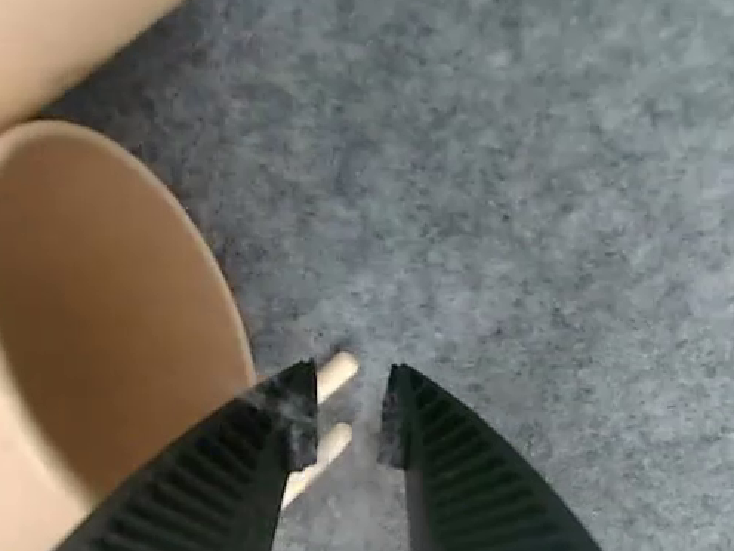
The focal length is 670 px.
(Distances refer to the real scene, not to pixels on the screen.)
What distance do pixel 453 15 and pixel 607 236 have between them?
2.29 inches

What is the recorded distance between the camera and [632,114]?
144 millimetres

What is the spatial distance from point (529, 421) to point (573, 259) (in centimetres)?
3.9

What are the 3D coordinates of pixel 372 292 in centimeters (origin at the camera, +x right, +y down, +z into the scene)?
(0.1, 0.4, 15.1)

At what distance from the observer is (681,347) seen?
0.501ft

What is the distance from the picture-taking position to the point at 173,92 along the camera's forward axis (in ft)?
0.475

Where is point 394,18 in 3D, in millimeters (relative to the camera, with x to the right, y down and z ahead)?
(6, -54, 141)

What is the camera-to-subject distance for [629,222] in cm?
14.8

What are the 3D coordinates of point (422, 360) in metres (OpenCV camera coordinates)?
(0.013, 0.020, 0.154)

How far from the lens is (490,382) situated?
155 millimetres

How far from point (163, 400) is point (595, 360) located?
98 millimetres

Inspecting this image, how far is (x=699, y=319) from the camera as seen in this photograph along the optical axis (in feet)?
0.496

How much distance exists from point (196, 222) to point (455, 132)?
0.061 m

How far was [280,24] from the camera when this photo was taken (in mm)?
142

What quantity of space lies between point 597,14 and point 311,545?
13.6 centimetres

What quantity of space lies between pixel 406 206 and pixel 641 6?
0.209 feet

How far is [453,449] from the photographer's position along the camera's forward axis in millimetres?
105

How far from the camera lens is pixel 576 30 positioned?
14.1cm
